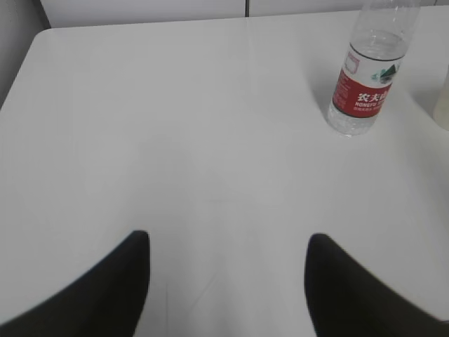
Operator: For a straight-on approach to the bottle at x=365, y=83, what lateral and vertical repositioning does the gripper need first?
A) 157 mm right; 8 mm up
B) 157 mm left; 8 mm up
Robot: A
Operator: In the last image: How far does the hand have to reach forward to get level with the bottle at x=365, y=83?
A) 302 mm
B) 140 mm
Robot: A
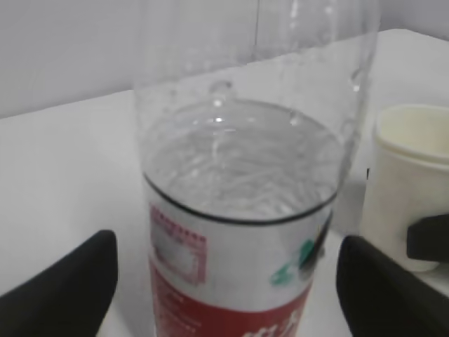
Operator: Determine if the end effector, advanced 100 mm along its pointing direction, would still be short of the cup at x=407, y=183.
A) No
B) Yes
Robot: A
